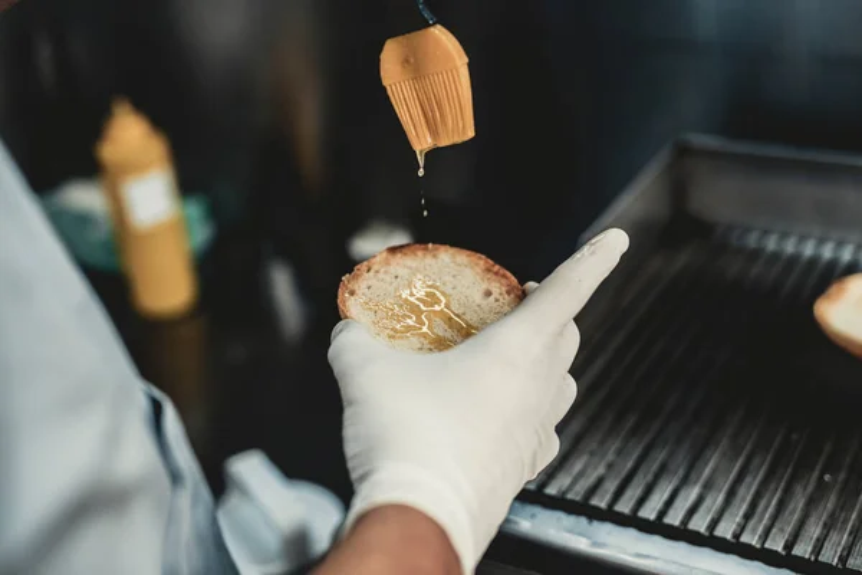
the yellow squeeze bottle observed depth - 1.426 m
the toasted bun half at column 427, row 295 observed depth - 0.963 m
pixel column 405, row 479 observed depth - 0.832 m
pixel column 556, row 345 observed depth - 0.915 m
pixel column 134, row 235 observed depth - 1.441 m
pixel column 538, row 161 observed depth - 1.533 m
